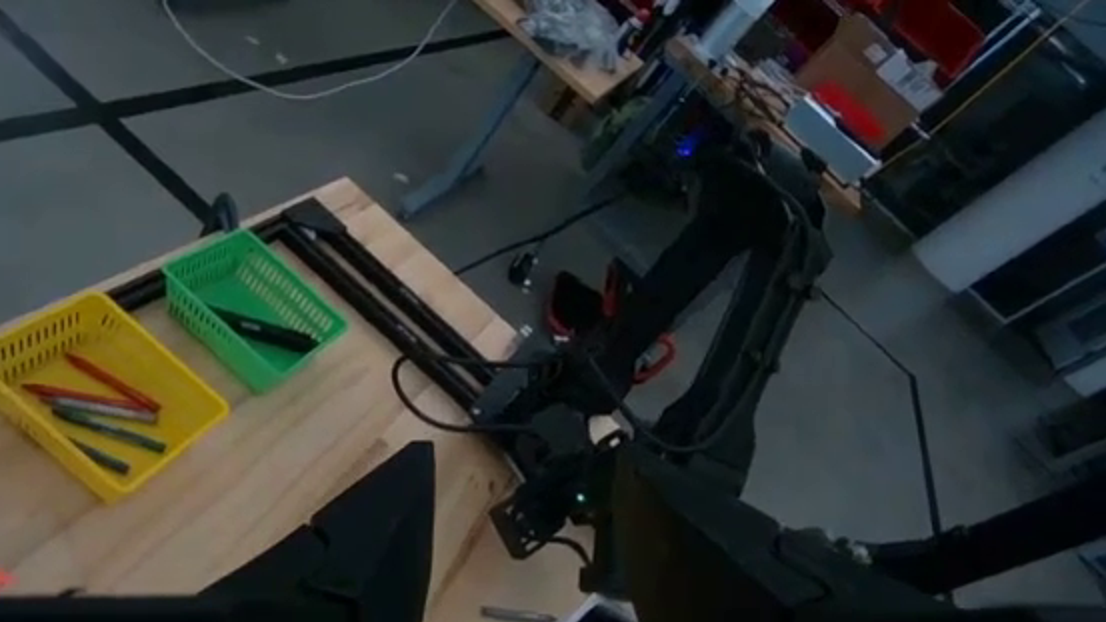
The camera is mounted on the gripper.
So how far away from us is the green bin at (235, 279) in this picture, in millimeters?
685 millimeters.

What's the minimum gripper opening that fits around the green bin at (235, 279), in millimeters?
155 millimeters.

